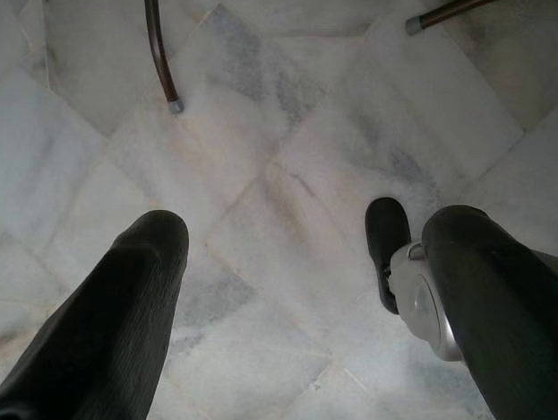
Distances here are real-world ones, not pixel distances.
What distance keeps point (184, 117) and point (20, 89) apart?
332 mm

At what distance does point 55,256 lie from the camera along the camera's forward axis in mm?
690

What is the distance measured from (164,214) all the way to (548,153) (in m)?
0.661

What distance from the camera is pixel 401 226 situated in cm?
56.2

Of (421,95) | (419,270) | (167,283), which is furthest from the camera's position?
(421,95)

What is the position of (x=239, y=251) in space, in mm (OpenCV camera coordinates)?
(-69, 72, 638)

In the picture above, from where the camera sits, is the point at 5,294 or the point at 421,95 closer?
the point at 421,95

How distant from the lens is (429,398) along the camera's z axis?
599 mm

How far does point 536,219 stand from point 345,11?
457 millimetres

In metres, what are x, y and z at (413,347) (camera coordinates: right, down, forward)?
(0.220, 0.226, 0.597)

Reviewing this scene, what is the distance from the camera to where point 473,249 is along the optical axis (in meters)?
0.079

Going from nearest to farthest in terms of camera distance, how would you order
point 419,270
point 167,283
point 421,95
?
point 167,283
point 419,270
point 421,95

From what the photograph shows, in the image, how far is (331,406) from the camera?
62.0 centimetres

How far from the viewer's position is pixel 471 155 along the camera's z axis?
58.3 cm

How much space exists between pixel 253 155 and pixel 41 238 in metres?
0.437

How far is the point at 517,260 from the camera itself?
0.071m

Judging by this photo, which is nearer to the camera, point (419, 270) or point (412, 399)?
point (419, 270)

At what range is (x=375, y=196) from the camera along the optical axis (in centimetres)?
60.4

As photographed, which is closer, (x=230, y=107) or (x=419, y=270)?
(x=419, y=270)

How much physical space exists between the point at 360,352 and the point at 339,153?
0.333 metres

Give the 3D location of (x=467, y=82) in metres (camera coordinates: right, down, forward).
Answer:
(0.302, -0.205, 0.582)

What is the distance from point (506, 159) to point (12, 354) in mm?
958

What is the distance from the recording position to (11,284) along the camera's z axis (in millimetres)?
706
